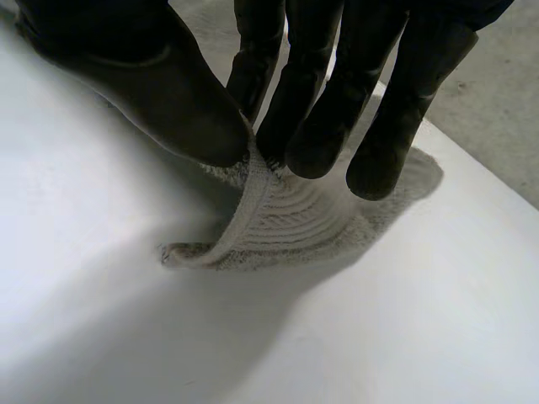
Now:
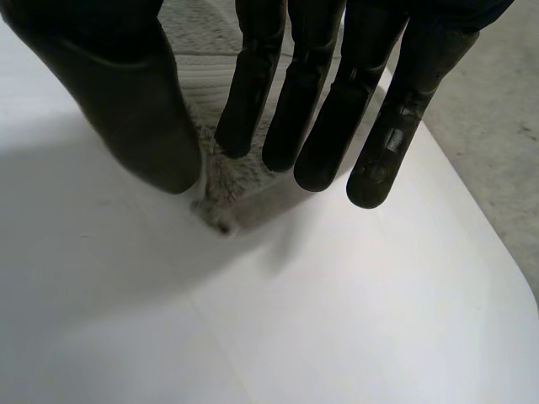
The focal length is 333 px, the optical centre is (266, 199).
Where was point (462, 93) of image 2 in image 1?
[510, 129]
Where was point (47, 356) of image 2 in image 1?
out of view
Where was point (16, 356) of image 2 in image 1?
out of view
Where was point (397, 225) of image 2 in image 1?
[490, 284]
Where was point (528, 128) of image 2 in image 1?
out of view
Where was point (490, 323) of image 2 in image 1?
out of view
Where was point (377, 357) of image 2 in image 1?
out of view
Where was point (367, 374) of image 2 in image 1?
out of view
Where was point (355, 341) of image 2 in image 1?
out of view
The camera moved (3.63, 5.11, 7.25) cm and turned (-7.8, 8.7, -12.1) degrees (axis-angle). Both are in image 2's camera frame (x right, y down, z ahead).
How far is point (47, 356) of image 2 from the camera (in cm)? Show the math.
Match in image 1: out of view, so can't triangulate
Depth ≈ 8.9 cm
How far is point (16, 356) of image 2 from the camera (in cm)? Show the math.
Match in image 1: out of view, so can't triangulate
Depth ≈ 8.5 cm
